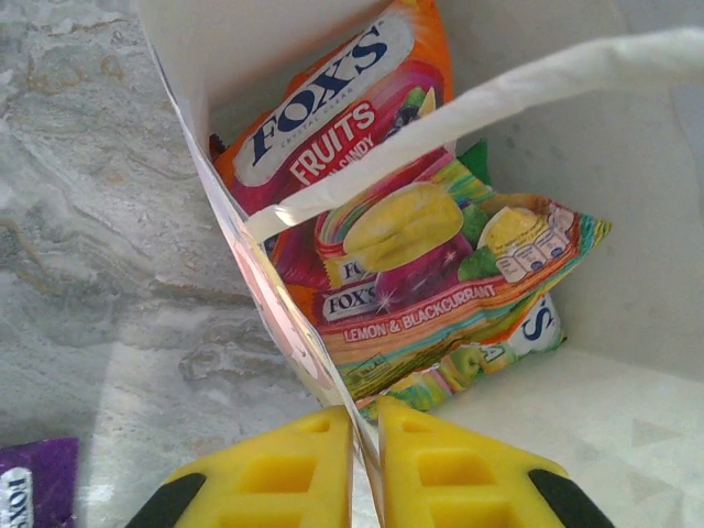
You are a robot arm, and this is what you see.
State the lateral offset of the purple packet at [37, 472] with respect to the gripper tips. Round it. 8 inches left
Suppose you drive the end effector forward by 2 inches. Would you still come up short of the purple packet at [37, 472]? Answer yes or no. yes
